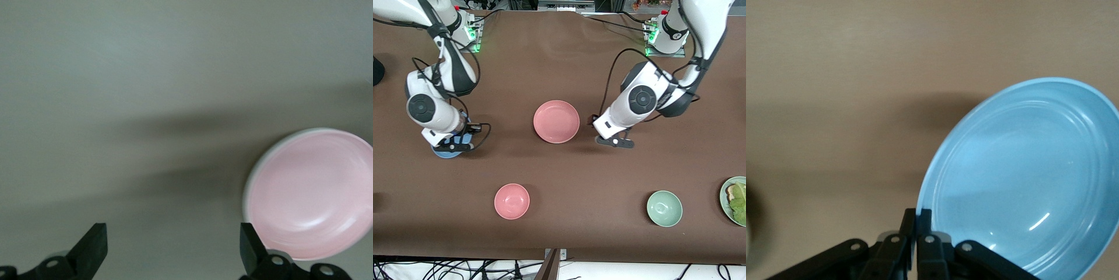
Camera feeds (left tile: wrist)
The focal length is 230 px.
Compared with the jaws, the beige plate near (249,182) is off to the right.
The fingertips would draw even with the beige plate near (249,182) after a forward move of 0.143 m.
